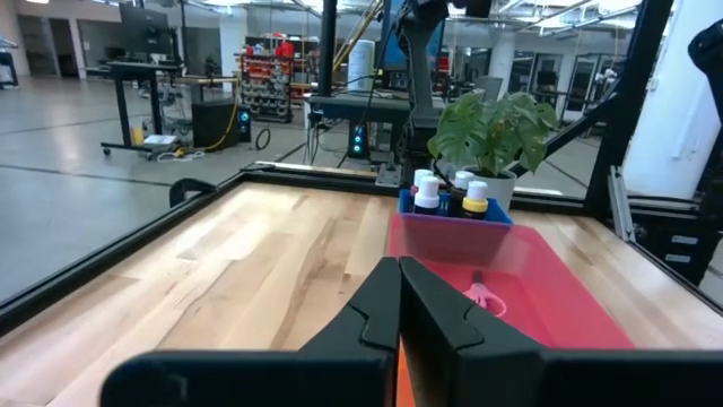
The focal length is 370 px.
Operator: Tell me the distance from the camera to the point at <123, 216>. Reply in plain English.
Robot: 8.6 feet from the camera.
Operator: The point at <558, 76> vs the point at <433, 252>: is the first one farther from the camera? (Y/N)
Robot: Y.
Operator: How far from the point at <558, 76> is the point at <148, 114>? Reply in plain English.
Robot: approx 16.7 feet
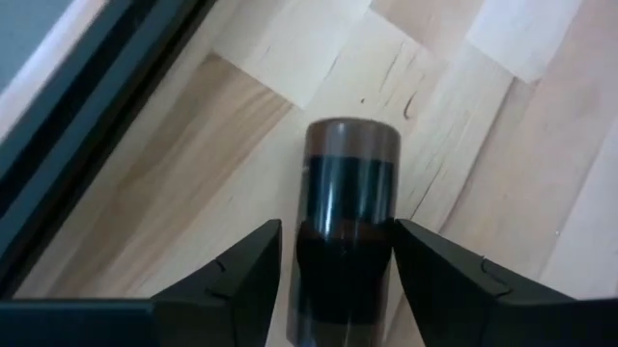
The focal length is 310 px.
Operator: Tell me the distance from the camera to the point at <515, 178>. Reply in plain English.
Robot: 0.5 feet from the camera.
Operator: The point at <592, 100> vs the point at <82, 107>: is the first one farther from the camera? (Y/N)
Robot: Y.
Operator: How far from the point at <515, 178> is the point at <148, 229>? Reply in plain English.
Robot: approx 0.5 feet
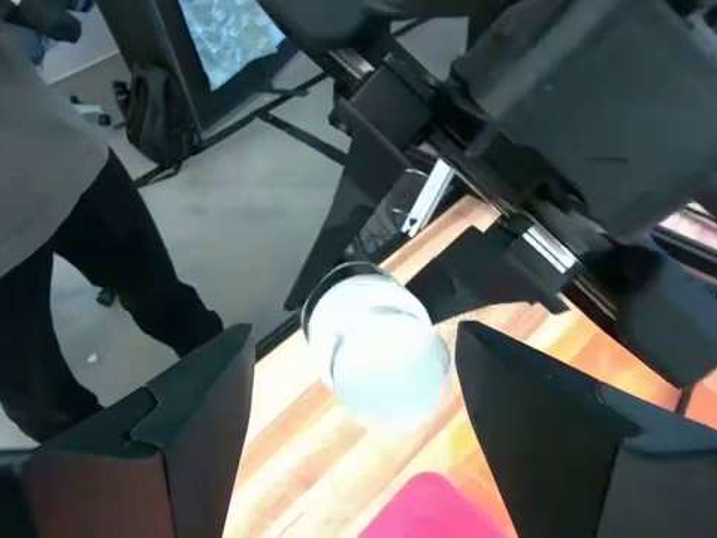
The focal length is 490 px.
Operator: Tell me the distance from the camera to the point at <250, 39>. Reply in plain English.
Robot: 7.9 feet from the camera.
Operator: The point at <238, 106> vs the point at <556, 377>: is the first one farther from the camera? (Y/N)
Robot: Y.
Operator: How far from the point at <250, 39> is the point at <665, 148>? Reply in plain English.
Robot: approx 8.7 feet
